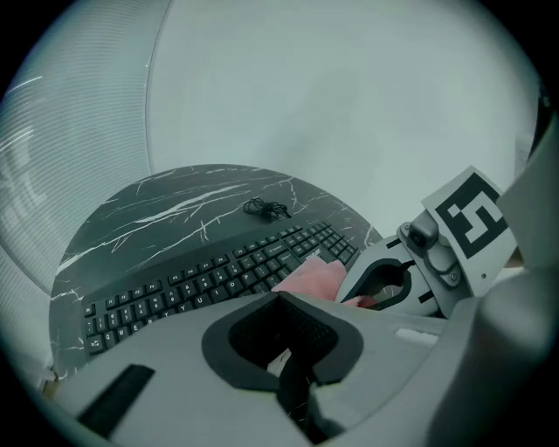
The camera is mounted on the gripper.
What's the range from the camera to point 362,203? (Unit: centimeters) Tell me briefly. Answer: Measured from the camera, point 362,203 is 70.1 centimetres away.
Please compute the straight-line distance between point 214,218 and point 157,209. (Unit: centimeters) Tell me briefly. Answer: In the real scene, point 214,218 and point 157,209 are separated by 13.2 centimetres, point to point.
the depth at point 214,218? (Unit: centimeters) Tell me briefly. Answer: From the lens, point 214,218 is about 24.5 centimetres away.
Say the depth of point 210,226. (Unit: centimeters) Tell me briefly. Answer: Point 210,226 sits 22.7 centimetres from the camera.
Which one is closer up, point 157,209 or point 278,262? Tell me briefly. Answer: Looking at point 157,209 and point 278,262, the camera sits closer to point 278,262.
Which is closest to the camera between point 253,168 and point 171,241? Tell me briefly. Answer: Of point 253,168 and point 171,241, the lower depth value goes to point 171,241.
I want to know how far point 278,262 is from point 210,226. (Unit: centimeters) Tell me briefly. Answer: As the crow flies, point 278,262 to point 210,226 is 14.1 centimetres.
